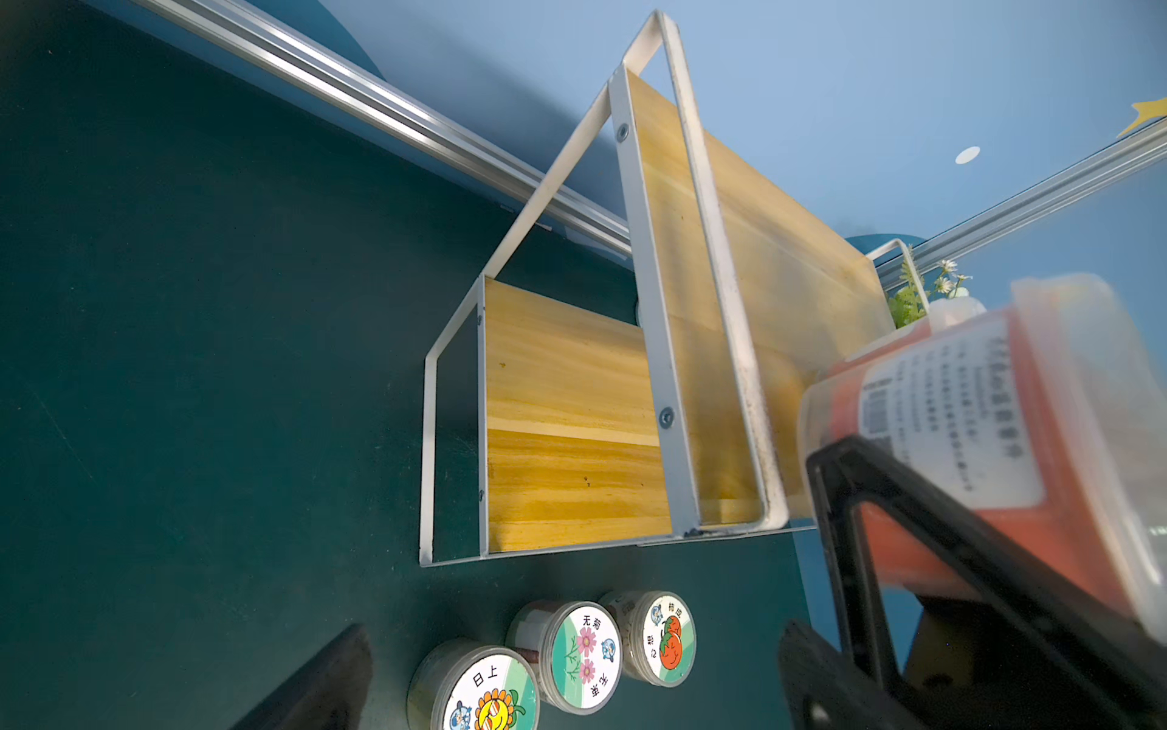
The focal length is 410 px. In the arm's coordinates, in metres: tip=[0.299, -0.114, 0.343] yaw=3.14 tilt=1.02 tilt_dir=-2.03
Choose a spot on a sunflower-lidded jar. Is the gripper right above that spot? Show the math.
Sunflower-lidded jar: pixel (471, 688)
Spot straight below the gripper: (350, 593)
Error right in the image ≈ 0.080 m
Error up in the image ≈ -0.059 m
Image right, in the arm's axes = (cos(yaw), sin(yaw)) = (cos(3.14), sin(3.14)) = (-1.000, 0.002)
Image up, in the arm's axes = (-sin(yaw), cos(yaw)) = (-0.002, -1.000)
Move = error right × image right + error up × image up = 0.080 × (-1.000, 0.002) + (-0.059) × (-0.002, -1.000) = (-0.080, 0.059) m
Goal = tip + move = (0.299, -0.114) + (-0.080, 0.059) = (0.219, -0.055) m
Length of the move = √((-0.080)² + 0.059²) = 0.099 m
Lined up (within 0.02 m)? 0.099 ≥ 0.02, so no
